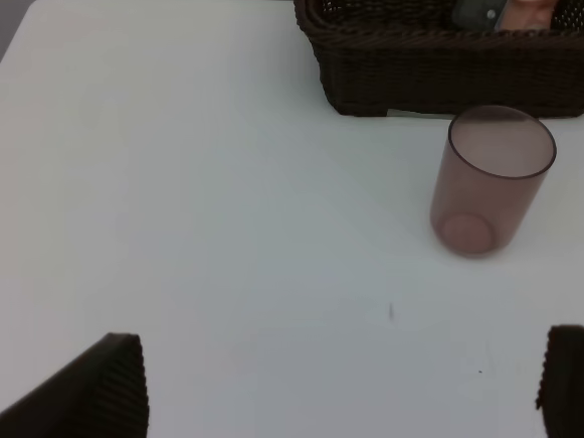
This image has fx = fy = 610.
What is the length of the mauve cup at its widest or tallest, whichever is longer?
It's 10.6 centimetres long.
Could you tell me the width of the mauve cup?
My estimate is 6.4 centimetres.
